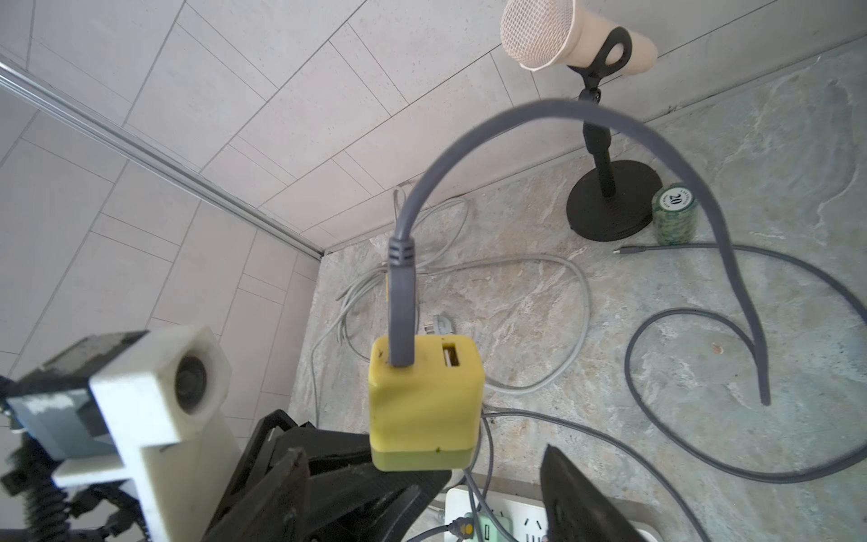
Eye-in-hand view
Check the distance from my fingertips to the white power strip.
33.8cm
